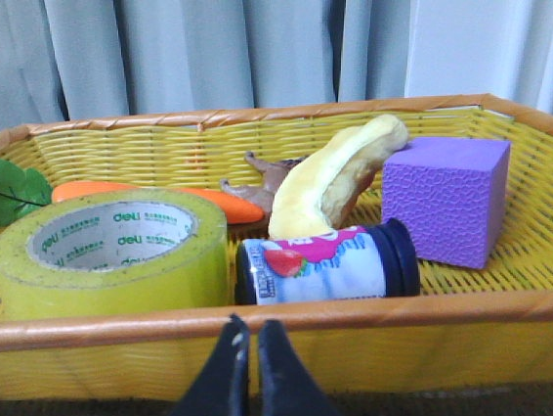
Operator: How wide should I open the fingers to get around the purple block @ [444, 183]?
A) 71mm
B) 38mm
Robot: A
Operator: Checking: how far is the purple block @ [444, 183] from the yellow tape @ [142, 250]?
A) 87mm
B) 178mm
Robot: B
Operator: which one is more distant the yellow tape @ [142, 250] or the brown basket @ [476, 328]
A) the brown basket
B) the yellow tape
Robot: B
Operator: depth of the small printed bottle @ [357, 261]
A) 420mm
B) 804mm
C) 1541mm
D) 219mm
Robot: D
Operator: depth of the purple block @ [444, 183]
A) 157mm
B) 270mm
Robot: B
